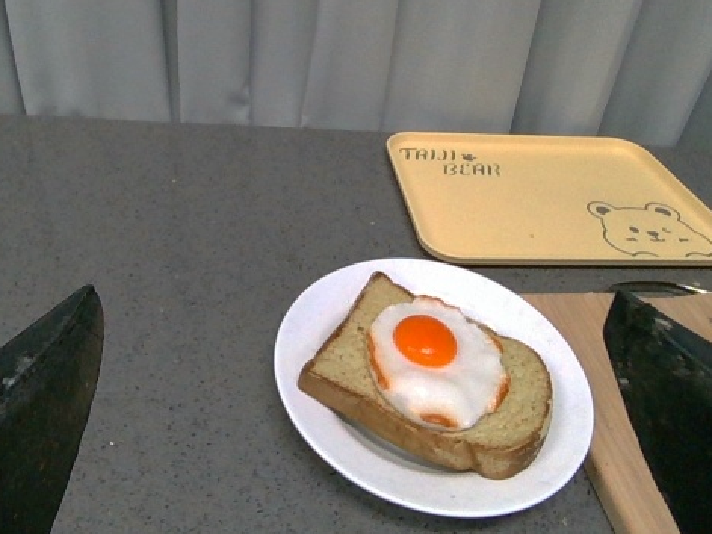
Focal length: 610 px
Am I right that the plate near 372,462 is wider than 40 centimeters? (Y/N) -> N
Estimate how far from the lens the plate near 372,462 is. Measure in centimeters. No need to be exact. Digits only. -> 34
